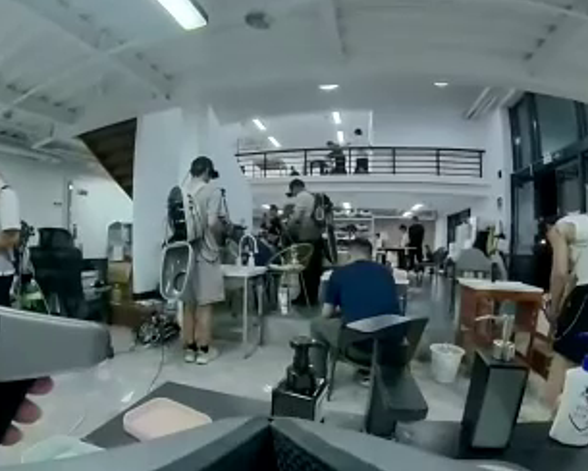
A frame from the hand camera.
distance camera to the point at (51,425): 1108 mm
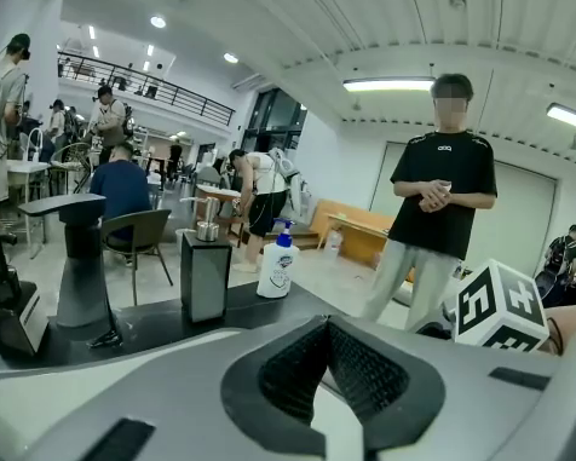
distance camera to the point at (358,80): 1728 mm
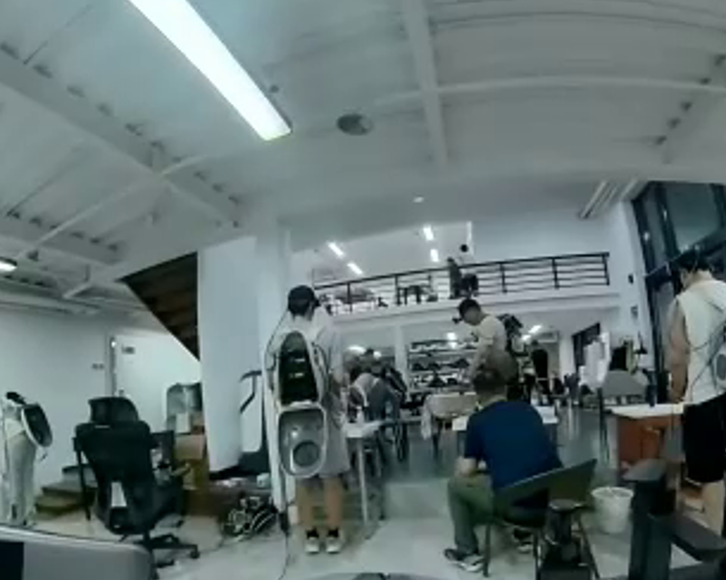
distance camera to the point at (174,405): 4171 mm
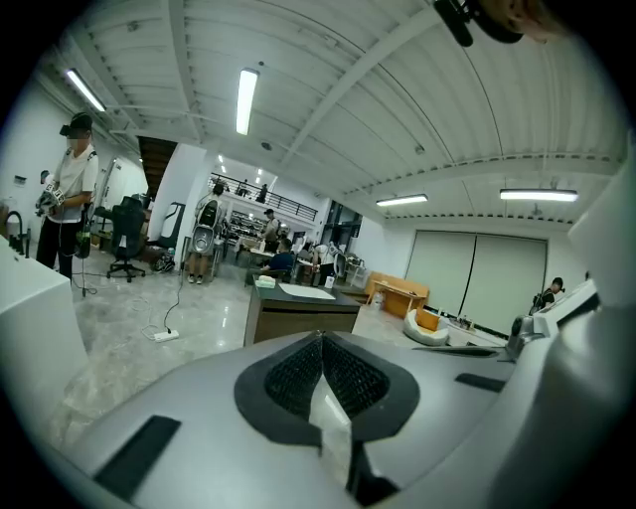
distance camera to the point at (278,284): 1090 mm
